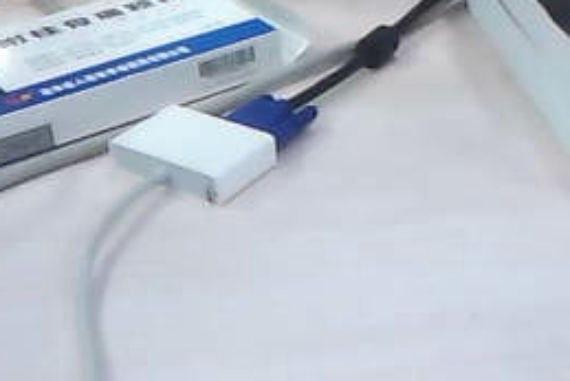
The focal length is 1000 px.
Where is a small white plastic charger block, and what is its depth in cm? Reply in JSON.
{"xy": [207, 157], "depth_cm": 41.1}
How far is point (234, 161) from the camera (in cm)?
40.8
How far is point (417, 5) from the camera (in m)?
0.537
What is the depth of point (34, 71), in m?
0.458
